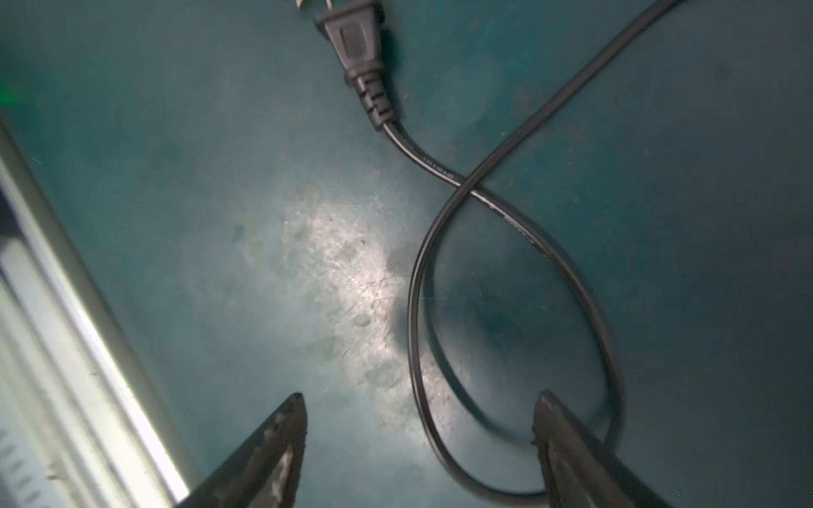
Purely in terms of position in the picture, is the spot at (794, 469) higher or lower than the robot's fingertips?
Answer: lower
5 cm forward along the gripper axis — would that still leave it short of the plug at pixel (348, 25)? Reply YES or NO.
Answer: YES
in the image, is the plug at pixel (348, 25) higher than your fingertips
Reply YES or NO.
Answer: YES
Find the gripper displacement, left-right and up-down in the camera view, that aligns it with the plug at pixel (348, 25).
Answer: 2.9 cm left; 11.3 cm up
